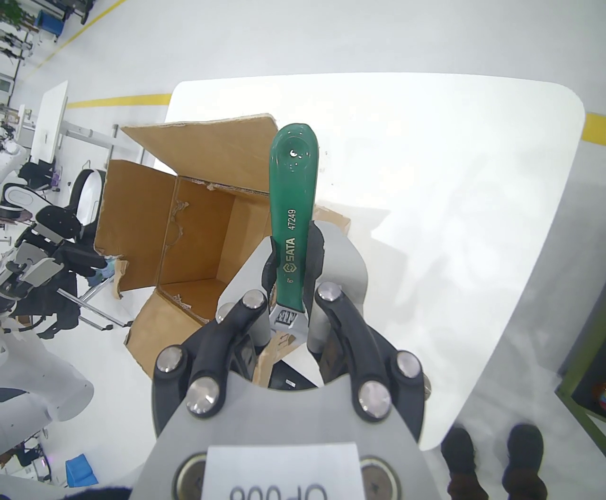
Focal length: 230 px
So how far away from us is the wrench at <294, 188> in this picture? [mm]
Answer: 100 millimetres
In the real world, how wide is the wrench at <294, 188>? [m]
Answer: 0.020 metres
